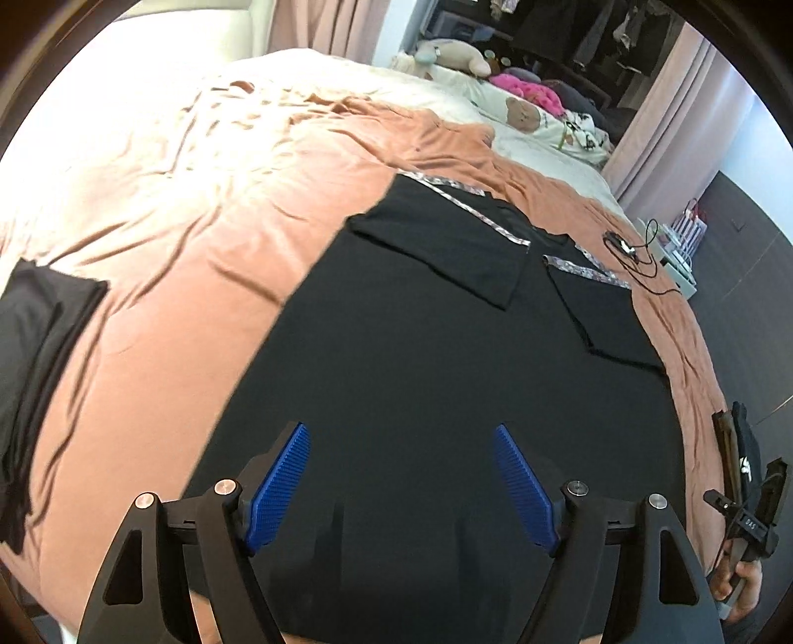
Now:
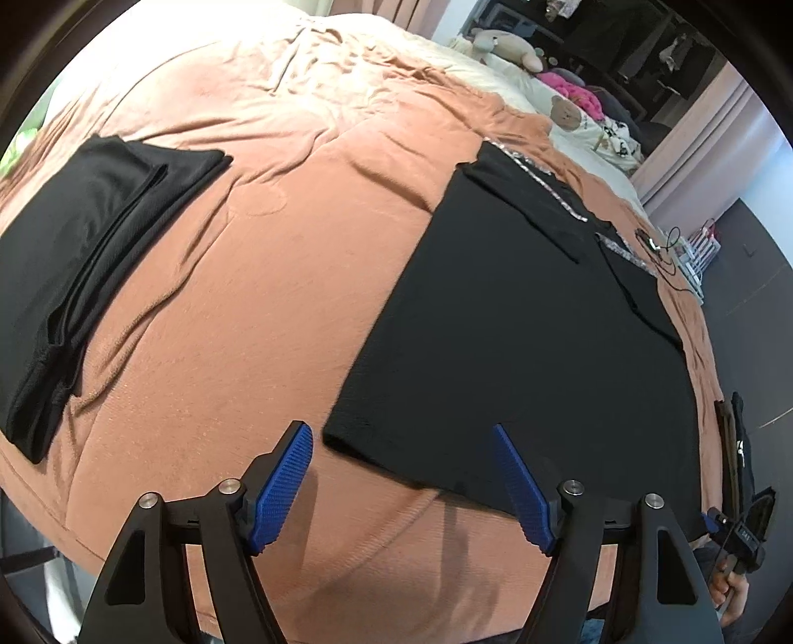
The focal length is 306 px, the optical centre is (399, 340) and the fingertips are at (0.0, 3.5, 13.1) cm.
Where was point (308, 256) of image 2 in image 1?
[148, 398]
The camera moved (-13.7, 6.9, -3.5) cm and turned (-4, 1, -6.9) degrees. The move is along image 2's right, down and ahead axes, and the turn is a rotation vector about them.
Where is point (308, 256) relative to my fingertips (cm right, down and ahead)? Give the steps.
In image 1: (148, 398)
Lens distortion: too large to triangulate
Depth by eye ≈ 21.3 cm
Right of the camera ≈ -6.7 cm
Down from the camera ≈ -6.2 cm
From the fingertips = (right, down, depth) - fingertips = (-6.7, -6.2, 21.3) - (0.0, 3.5, 13.1) = (-6.7, -9.7, 8.2) cm
Between the fingers? no
